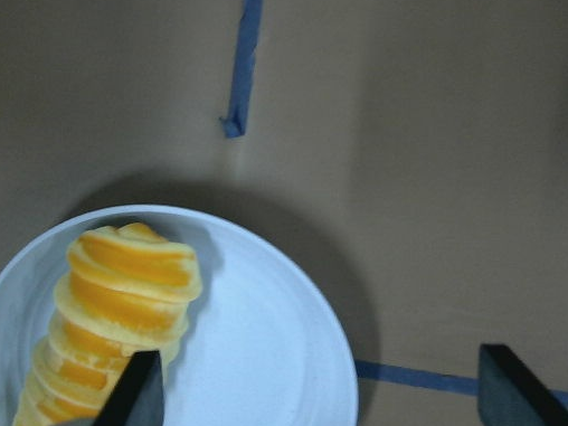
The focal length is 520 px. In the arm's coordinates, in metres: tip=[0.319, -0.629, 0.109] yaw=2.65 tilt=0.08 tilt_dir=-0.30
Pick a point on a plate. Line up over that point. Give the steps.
Plate: at (262, 369)
Spot straight below the gripper: (319, 253)
Error right in the image ≈ -0.033 m
Error up in the image ≈ -0.066 m
Image right, in the arm's axes = (cos(yaw), sin(yaw)) = (cos(2.65), sin(2.65)) = (-0.882, 0.472)
Image up, in the arm's axes = (-sin(yaw), cos(yaw)) = (-0.472, -0.882)
Move = error right × image right + error up × image up = -0.033 × (-0.882, 0.472) + (-0.066) × (-0.472, -0.882) = (0.060, 0.043) m
Goal = tip + move = (0.319, -0.629) + (0.060, 0.043) = (0.379, -0.586) m
Distance to move = √(0.060² + 0.043²) = 0.074 m
Already lined up (within 0.02 m)? 0.074 ≥ 0.02, so no
